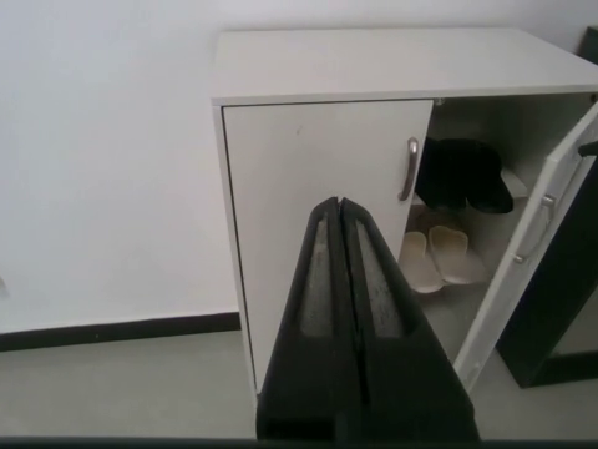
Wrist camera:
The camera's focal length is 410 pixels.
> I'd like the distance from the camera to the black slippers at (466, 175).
Depth: 718 millimetres.
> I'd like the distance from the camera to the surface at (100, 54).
Depth: 698 millimetres.
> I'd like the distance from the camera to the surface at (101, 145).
Depth: 793 millimetres.
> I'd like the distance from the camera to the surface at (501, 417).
Depth: 1081 millimetres.
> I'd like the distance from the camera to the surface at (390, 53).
Depth: 620 millimetres.
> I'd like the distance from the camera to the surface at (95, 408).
Depth: 986 millimetres.
